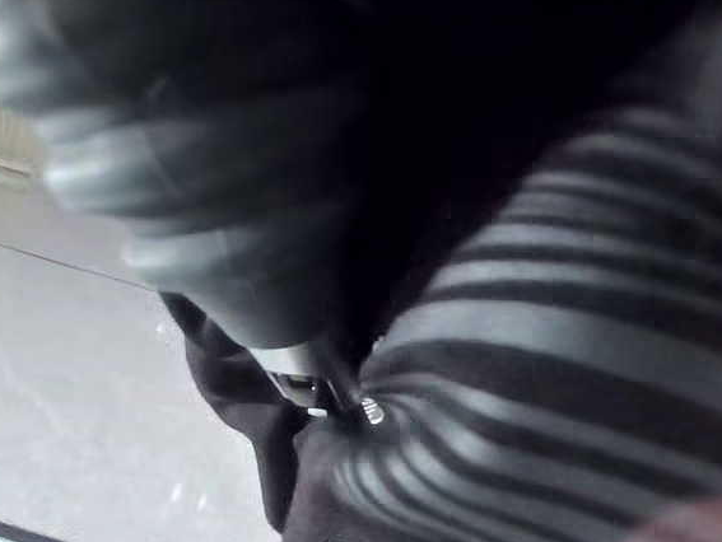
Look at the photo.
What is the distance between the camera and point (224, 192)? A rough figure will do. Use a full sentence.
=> From where the picture was taken, point (224, 192) is about 2 inches away.
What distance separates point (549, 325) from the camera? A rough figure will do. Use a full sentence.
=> As far as I can tell, point (549, 325) is 2 inches from the camera.
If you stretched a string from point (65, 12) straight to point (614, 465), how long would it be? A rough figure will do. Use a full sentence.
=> Taking depth into account, point (65, 12) and point (614, 465) are 3 inches apart.
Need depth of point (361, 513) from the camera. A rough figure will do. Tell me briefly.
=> From the lens, point (361, 513) is about 2 inches away.
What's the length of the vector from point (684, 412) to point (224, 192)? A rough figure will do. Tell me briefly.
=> The distance separating point (684, 412) and point (224, 192) is roughly 2 inches.
